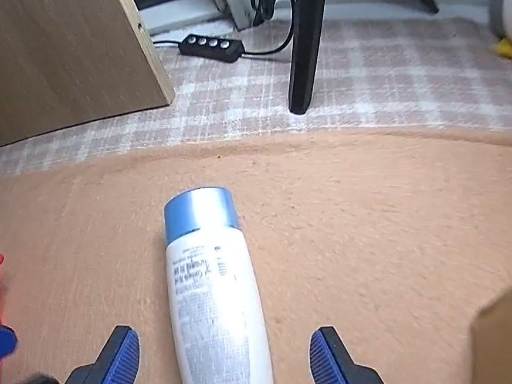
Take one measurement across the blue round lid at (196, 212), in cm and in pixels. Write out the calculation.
Real size ≈ 4.0 cm
Edge pixels: (164, 220), (233, 204)
Size in the image = √((233 − 164)² + (220 − 204)²) = 71 px
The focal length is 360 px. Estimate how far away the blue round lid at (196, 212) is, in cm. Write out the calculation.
Distance from the camera = focal length × real size / size in the image = 360 × 4.0 / 71 = 20.3 cm
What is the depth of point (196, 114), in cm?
27.6
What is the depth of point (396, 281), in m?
0.17
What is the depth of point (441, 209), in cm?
17.8
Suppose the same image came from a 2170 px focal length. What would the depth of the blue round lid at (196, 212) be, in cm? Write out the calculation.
Distance from the camera = focal length × real size / size in the image = 2170 × 4.0 / 71 = 122.3 cm
